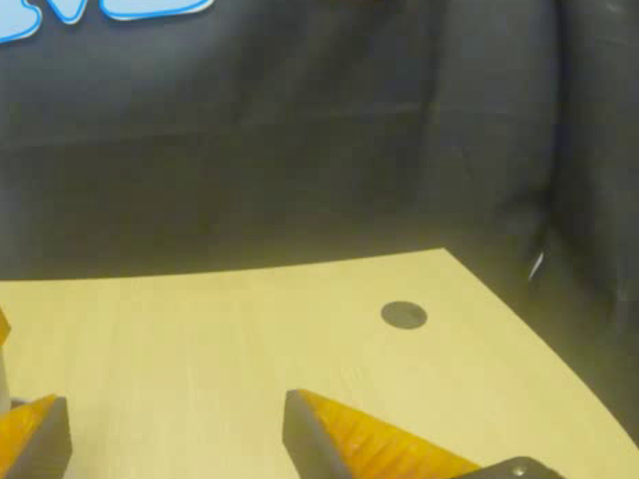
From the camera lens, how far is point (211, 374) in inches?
16.95

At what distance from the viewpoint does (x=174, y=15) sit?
50.9 cm

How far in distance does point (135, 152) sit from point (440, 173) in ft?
1.59

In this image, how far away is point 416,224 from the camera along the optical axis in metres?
0.74

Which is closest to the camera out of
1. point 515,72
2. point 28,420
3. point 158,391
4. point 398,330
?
point 28,420

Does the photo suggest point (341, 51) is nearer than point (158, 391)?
No

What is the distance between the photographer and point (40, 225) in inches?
23.93

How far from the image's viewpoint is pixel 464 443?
1.197 feet

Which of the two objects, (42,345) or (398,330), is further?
(398,330)

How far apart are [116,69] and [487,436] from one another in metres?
0.68

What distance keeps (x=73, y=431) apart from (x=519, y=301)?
840 mm

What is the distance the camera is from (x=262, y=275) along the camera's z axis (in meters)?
0.62

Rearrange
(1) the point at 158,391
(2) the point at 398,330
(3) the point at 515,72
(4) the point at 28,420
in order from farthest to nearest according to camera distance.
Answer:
(3) the point at 515,72 → (2) the point at 398,330 → (1) the point at 158,391 → (4) the point at 28,420

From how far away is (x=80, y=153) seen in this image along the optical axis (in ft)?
1.87

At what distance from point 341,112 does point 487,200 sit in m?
0.32

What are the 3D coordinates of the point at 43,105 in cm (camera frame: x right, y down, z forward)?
(-39.2, -22.5, 52.4)

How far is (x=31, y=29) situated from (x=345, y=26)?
1.515ft

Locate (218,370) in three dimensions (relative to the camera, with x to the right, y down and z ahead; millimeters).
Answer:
(-98, 157, 438)

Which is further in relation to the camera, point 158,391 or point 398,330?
point 398,330

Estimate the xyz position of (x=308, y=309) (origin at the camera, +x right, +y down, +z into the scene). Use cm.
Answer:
(-1.1, 10.0, 55.3)

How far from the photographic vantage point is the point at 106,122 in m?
0.56

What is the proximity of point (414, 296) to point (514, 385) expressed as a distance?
20.7 centimetres

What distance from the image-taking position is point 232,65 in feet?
1.84
